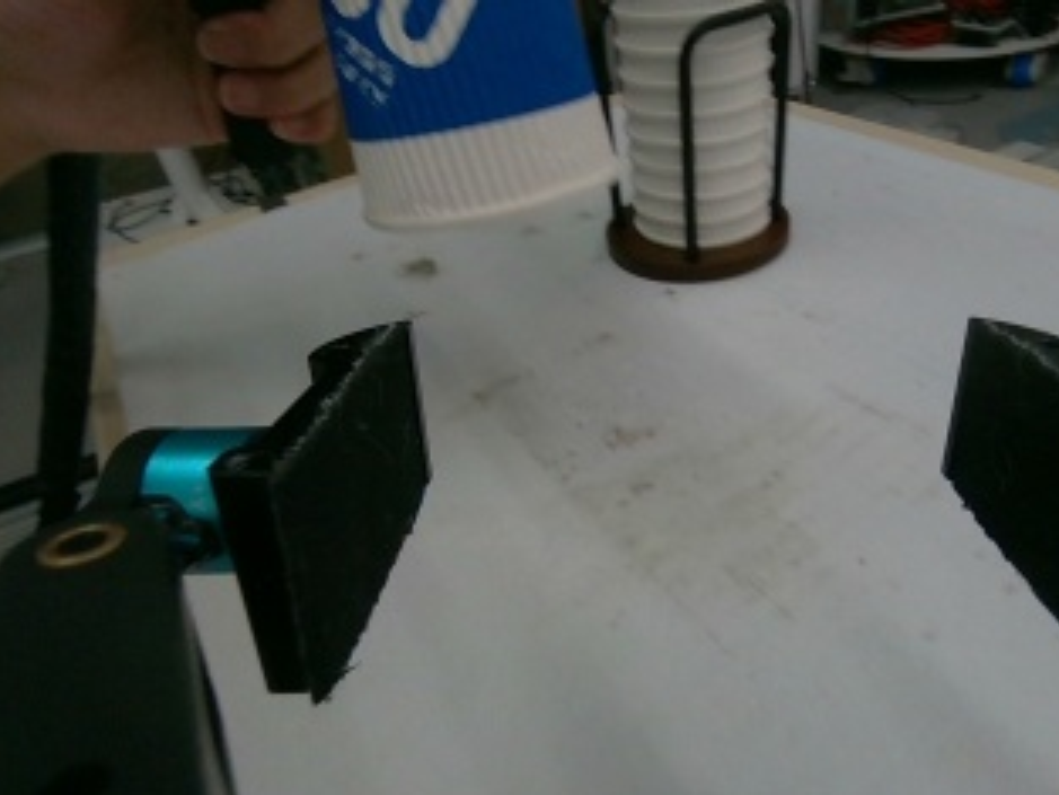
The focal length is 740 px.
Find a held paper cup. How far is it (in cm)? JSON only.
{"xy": [471, 103], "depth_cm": 18.0}
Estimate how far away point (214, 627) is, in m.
0.244
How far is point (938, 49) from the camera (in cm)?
248.1
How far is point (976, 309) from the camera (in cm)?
34.7
